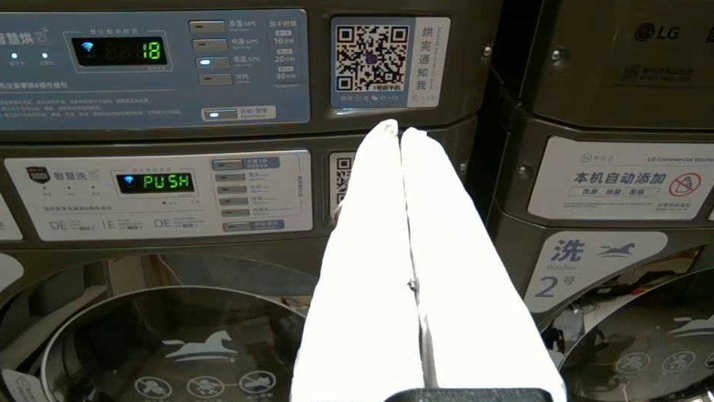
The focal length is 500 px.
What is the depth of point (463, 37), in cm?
42.1
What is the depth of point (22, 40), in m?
0.374
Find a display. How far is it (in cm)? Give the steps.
Pixel: (107, 50)
Endpoints: (75, 52), (165, 50)
Size in pixels = √((165 − 75)² + (52 − 50)²) = 90 px
Physical size ≈ 6.9 cm
Depth = focal length × physical size / size in pixels = 500 × 6.9 / 90 = 38.3 cm
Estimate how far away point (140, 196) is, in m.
0.472
